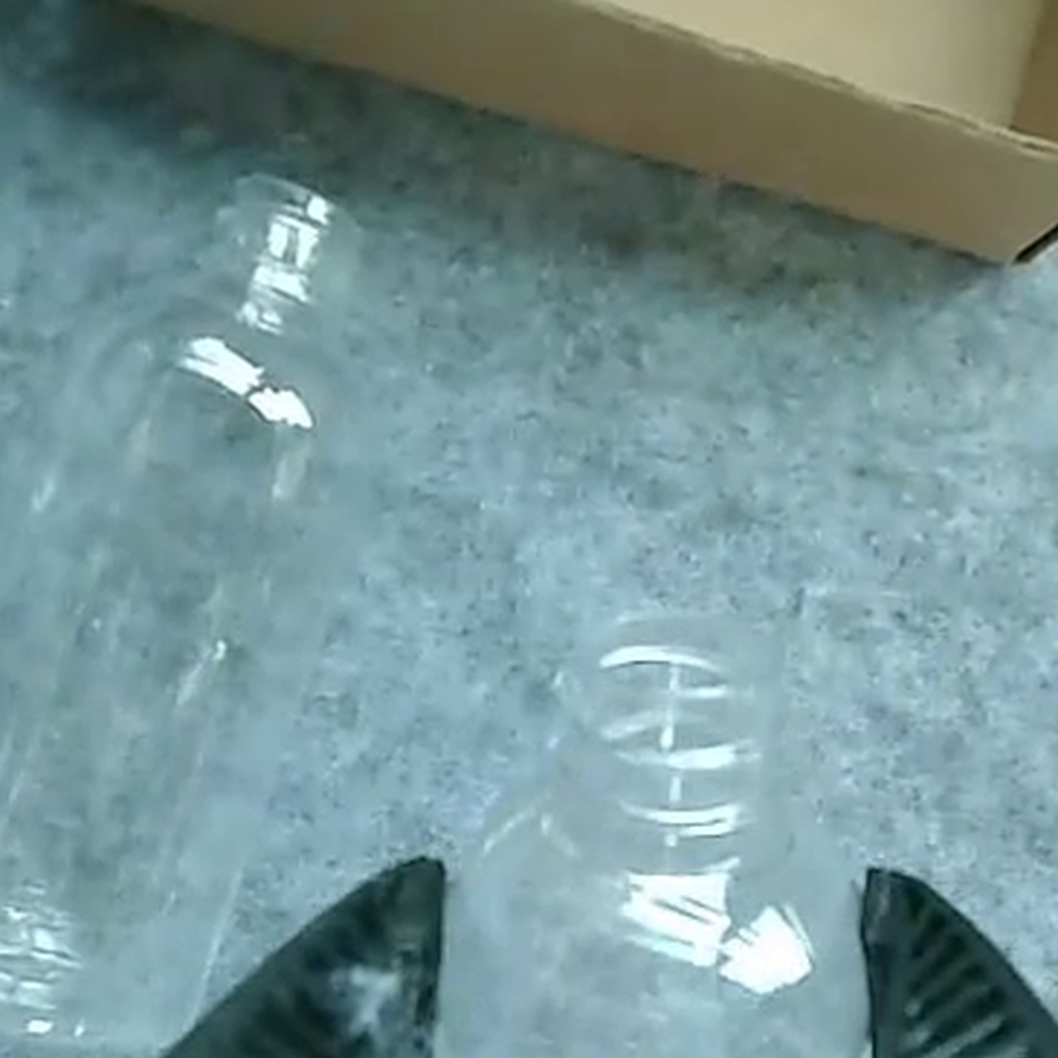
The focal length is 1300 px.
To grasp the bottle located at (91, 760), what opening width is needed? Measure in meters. 0.043
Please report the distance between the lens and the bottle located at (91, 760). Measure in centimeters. 18.8
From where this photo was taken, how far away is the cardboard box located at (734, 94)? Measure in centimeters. 17.7
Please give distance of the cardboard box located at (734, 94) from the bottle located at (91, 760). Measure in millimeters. 130
